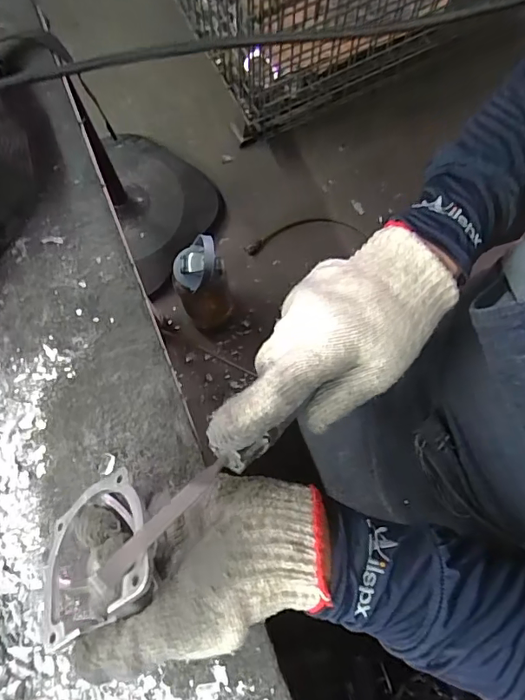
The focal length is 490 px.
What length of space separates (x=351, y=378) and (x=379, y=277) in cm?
6.9

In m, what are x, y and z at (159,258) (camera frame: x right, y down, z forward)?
(-0.264, -0.233, 1.230)

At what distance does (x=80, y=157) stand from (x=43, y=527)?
322 mm

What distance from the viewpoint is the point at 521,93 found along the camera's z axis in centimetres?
36.4

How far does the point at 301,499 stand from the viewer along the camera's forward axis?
11.20 inches

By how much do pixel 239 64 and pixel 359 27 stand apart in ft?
0.98

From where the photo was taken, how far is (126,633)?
0.24 meters

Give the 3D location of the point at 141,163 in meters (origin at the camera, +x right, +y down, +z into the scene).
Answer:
(-0.317, -0.488, 1.267)

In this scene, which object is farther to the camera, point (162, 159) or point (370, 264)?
point (162, 159)

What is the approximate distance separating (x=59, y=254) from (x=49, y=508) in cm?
21.1

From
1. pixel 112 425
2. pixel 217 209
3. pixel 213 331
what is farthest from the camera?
pixel 217 209

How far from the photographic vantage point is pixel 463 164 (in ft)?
1.18

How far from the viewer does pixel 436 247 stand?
324mm

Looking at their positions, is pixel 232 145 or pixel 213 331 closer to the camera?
pixel 213 331

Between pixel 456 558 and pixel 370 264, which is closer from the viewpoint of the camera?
pixel 456 558

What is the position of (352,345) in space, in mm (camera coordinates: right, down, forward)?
(54, -3, 295)

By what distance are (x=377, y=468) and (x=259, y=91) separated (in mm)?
1086

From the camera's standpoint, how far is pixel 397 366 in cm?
31.7

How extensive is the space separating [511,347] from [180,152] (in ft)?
4.31

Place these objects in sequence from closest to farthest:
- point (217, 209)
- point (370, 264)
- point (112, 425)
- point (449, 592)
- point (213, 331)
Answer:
point (449, 592) → point (370, 264) → point (112, 425) → point (213, 331) → point (217, 209)

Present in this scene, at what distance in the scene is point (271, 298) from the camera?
1243 mm

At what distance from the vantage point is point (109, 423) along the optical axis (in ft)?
1.25

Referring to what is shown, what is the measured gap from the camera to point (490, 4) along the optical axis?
127.9 centimetres
